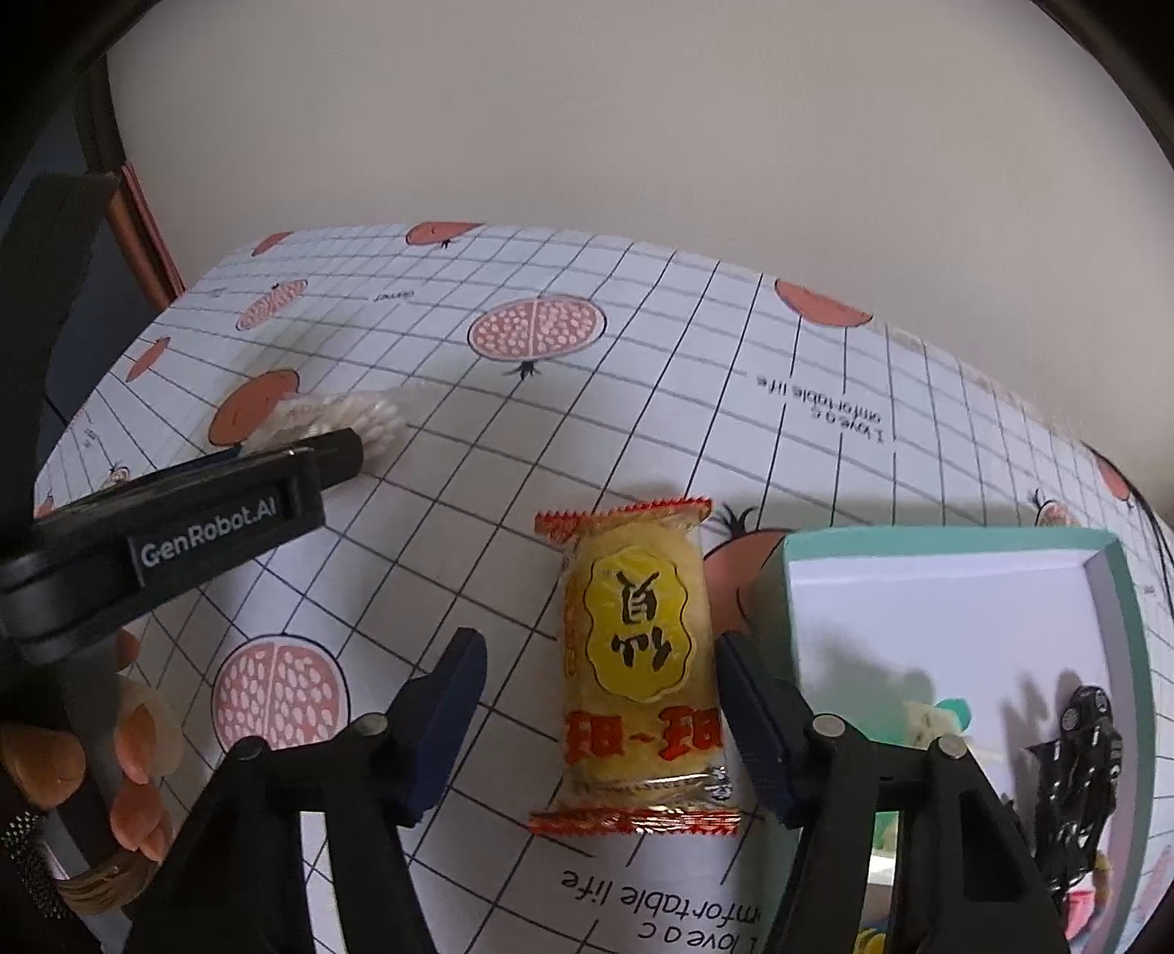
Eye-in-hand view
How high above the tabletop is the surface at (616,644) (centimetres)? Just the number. 2.5
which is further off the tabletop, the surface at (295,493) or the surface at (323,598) surface at (295,493)
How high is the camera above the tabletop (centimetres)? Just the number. 14.0
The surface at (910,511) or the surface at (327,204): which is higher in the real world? surface at (327,204)
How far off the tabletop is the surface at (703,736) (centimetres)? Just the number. 2.4
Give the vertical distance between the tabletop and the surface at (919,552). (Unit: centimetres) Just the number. 1.9
